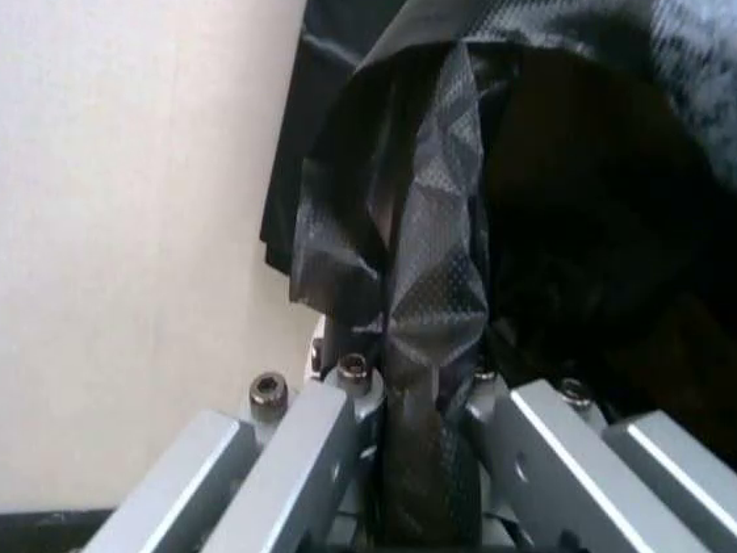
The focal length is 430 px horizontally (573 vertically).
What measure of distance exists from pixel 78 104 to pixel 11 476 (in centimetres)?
32.3

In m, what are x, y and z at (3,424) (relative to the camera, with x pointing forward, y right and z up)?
(0.401, -0.358, -0.109)

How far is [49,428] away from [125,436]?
0.071m

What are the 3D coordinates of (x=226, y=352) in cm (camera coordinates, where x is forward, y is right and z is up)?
(44.2, -14.9, -6.0)

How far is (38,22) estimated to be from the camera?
27.8 centimetres

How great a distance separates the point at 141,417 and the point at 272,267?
19.6 cm

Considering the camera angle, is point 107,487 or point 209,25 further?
point 107,487

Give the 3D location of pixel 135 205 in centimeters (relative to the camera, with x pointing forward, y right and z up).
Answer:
(35.1, -19.7, 4.5)

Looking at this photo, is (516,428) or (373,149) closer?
(516,428)

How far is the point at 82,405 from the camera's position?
0.419m

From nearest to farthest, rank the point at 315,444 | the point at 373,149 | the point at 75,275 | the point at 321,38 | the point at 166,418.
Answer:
the point at 315,444 → the point at 373,149 → the point at 321,38 → the point at 75,275 → the point at 166,418

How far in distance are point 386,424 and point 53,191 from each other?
352mm

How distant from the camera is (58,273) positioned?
1.168ft

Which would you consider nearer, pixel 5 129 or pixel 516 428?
pixel 516 428

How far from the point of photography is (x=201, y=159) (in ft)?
1.148

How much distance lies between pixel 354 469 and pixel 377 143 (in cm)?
5.8

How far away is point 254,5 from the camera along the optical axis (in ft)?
1.021

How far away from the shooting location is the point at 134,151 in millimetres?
332

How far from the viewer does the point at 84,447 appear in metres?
0.441

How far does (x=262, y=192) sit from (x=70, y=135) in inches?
5.92

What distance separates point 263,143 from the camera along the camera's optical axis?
359mm

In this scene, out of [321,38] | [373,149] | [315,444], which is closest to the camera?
[315,444]

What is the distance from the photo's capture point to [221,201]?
371mm
